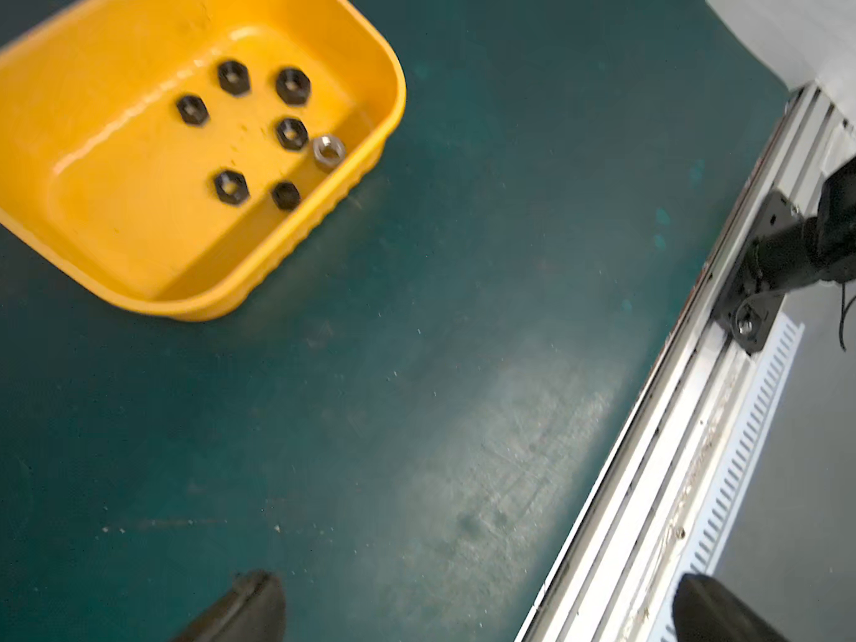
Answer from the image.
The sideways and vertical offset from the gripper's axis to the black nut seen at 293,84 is 14.8 cm left and 12.2 cm up.
